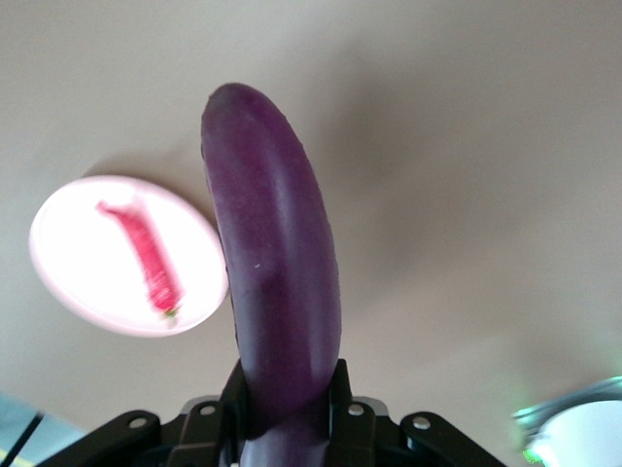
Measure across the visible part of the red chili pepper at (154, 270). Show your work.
Physical size: about 13.5 cm
Opposite edges: (118, 206), (176, 308)
Size in the image = sqrt((176 - 118)^2 + (308 - 206)^2) = 117 px
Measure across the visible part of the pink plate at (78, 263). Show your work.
Physical size: about 19.9 cm
Opposite edges: (39, 211), (221, 302)
Size in the image = sqrt((221 - 39)^2 + (302 - 211)^2) = 203 px
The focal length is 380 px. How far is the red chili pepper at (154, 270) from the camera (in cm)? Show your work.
Distance = focal length * physical size / size in the image = 380 * 13.5 / 117 = 43.8 cm
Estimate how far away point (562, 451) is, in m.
0.519
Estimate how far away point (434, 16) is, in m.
0.287
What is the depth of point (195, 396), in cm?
55.9
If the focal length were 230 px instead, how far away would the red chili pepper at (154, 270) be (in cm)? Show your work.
Distance = focal length * physical size / size in the image = 230 * 13.5 / 117 = 26.5 cm
